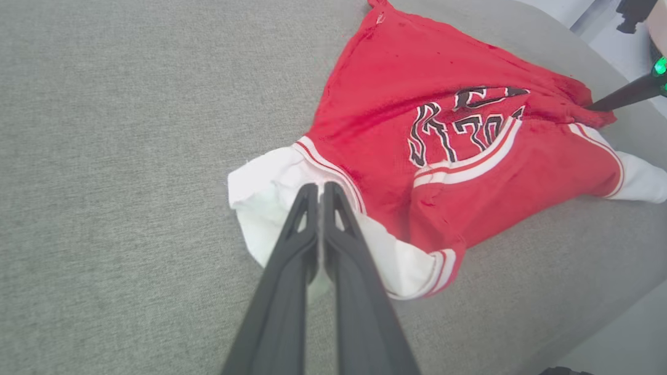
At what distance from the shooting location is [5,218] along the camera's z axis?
0.163 m

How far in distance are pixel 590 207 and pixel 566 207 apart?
0.117 ft

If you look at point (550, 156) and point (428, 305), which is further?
point (550, 156)

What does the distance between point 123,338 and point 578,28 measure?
1442 mm

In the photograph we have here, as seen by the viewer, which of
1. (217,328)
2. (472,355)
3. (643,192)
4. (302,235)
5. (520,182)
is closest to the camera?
(302,235)

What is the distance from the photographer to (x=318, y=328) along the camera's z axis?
0.184m

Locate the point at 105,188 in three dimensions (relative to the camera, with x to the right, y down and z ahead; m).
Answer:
(-0.144, 0.000, 0.184)

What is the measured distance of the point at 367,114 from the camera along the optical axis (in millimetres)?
254

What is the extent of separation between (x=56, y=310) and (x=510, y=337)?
28.5cm

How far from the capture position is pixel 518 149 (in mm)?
261

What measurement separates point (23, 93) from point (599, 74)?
71.6 centimetres

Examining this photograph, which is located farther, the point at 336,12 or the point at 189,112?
the point at 336,12

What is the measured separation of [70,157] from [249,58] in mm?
160

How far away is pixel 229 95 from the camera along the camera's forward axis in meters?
0.242

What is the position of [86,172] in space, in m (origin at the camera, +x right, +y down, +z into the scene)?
(-0.158, -0.009, 0.185)

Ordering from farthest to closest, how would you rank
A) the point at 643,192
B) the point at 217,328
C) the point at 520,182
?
the point at 643,192, the point at 520,182, the point at 217,328

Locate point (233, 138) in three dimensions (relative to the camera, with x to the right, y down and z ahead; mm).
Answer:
(-76, -37, 222)

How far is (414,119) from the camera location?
265 mm

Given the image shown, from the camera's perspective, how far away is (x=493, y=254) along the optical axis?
0.791 feet

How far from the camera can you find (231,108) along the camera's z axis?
0.771 ft

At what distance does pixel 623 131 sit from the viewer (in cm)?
38.3

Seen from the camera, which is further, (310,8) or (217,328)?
(310,8)

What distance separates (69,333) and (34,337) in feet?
0.054
